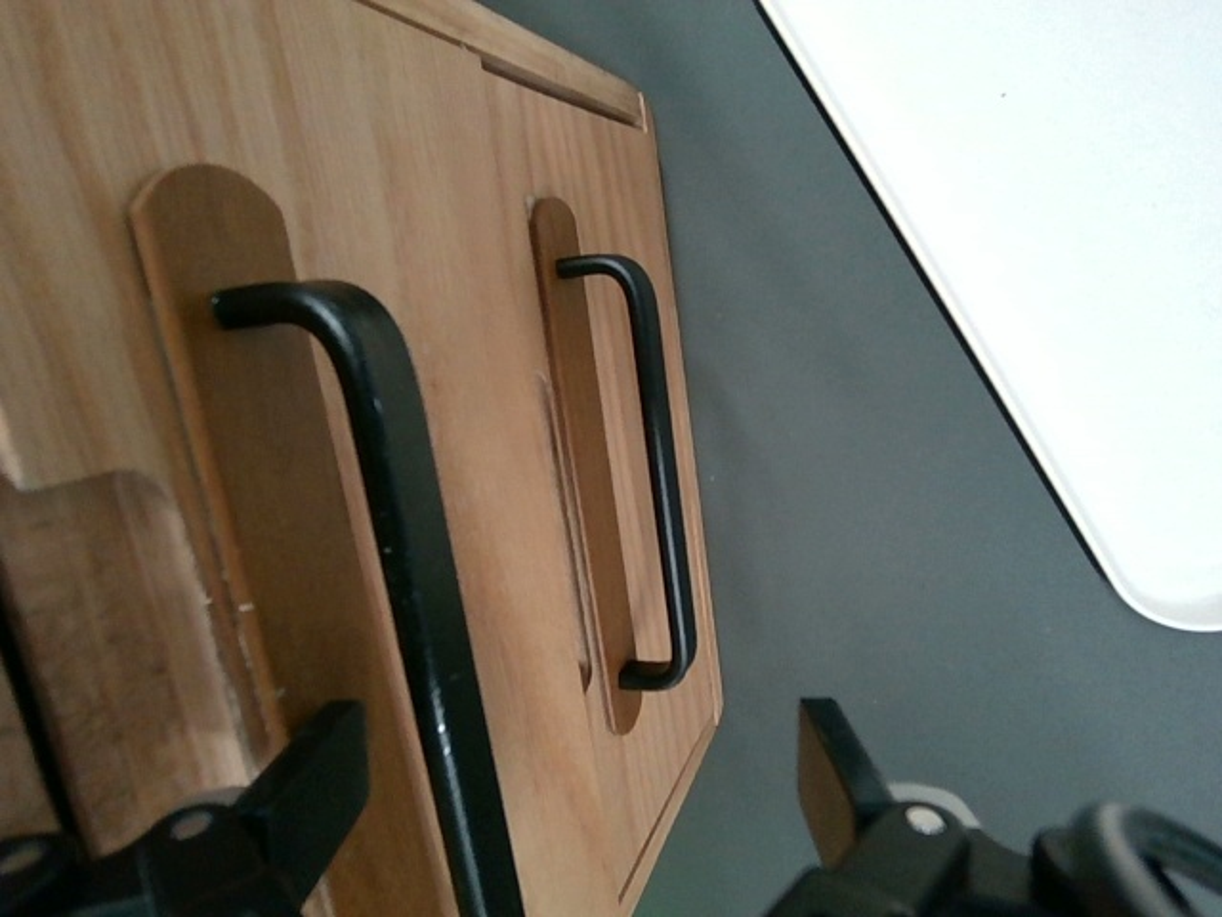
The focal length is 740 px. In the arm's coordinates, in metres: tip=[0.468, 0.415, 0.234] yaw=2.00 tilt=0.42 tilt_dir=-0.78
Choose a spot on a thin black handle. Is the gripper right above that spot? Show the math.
Thin black handle: pixel (642, 677)
Where the gripper would land: (791, 435)
Error right in the image ≈ -0.032 m
Error up in the image ≈ -0.071 m
Image right, in the arm's axes = (cos(yaw), sin(yaw)) = (cos(2.00), sin(2.00)) = (-0.416, 0.909)
Image up, in the arm's axes = (-sin(yaw), cos(yaw)) = (-0.909, -0.416)
Move = error right · image right + error up · image up = -0.032 · (-0.416, 0.909) + (-0.071) · (-0.909, -0.416) = (0.078, 0.000) m
Goal = tip + move = (0.468, 0.415) + (0.078, 0.000) = (0.546, 0.415) m
Distance to move = √(0.078² + 0.000²) = 0.078 m
Lined up (within 0.02 m)? 0.078 ≥ 0.02, so no
